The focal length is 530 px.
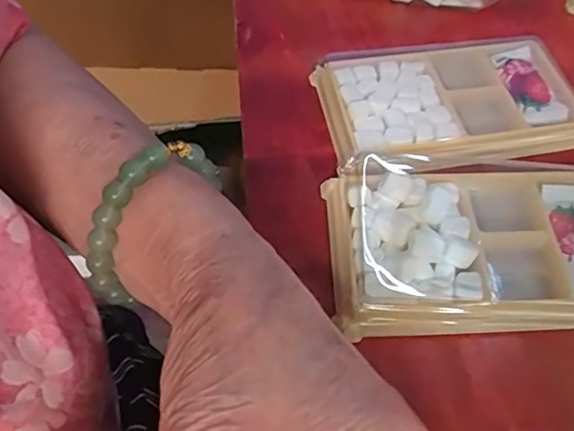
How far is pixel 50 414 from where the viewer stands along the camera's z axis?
200 mm

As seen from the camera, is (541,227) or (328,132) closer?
(541,227)

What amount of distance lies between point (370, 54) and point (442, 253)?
0.132 metres

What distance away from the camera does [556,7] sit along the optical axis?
0.368m

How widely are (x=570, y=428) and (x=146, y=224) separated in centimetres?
17.3

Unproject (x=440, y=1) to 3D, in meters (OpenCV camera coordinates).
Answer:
(0.104, -0.145, 0.356)

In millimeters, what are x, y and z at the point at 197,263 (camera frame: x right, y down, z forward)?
(-27, 14, 162)

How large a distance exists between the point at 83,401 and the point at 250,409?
11.4 centimetres

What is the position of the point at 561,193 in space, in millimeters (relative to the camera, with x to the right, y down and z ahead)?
(130, -10, 246)

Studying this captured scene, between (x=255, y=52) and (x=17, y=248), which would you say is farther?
(x=255, y=52)

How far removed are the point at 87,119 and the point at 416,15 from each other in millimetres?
236

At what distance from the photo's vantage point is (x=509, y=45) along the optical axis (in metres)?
0.308

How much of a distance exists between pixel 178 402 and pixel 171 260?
2.05 inches

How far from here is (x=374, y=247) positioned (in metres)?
0.227

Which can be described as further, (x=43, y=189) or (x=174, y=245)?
(x=43, y=189)

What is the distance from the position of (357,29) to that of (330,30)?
0.019 m

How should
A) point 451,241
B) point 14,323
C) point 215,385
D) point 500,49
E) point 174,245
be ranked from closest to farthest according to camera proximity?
point 215,385 → point 174,245 → point 14,323 → point 451,241 → point 500,49

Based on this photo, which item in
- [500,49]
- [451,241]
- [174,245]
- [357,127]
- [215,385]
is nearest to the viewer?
[215,385]

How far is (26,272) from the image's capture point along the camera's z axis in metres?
0.203

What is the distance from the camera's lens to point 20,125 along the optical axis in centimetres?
22.7

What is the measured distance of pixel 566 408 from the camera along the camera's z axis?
0.198m

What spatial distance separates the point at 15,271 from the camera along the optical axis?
20.1 centimetres

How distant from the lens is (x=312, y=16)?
34.7 centimetres
